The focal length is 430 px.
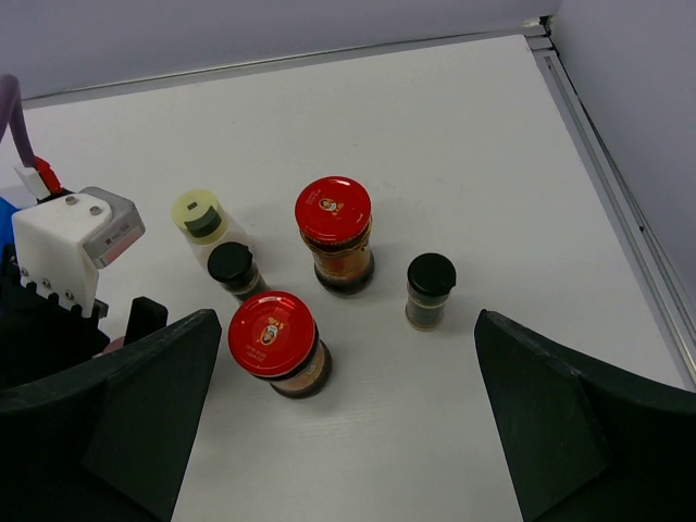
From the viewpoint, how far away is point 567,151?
20.90 inches

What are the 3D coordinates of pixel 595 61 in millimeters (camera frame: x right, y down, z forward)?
(344, -271, 580)

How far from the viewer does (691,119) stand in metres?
0.447

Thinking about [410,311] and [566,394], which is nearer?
[566,394]

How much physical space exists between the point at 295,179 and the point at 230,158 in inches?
3.90

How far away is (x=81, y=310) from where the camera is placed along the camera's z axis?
25.5cm

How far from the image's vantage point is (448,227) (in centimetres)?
49.6

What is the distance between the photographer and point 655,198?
513 mm

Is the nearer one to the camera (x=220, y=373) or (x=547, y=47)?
(x=220, y=373)

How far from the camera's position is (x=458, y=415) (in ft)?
1.332

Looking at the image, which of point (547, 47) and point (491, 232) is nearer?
point (491, 232)

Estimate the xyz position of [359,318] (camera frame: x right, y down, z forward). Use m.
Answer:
(0.016, 0.062, 0.457)

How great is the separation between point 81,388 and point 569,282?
0.476m

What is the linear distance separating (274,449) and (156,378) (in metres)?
0.340

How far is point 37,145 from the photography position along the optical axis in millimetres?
611

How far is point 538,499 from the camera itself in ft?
0.324

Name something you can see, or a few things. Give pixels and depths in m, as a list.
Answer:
- yellow-green-capped jar [201, 215]: 0.405 m

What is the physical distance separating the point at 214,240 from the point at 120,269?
0.543 feet
